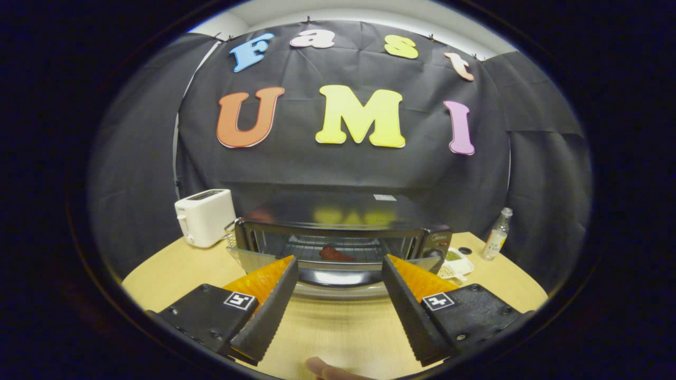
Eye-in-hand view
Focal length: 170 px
The photo places the small dark cap @ (x=465, y=251) at a depth of 42.5 centimeters.
From the viewpoint of this photo, the black toaster oven @ (x=343, y=219) is 25.6 centimeters away.
The camera depth at the white pop-up toaster @ (x=205, y=216) is 36.8 centimeters.
Seen from the camera, the point at (x=346, y=307) lies at a depth of 25.7 centimeters.
The distance from the camera to the point at (x=400, y=86) comes out to 57.9 centimeters.
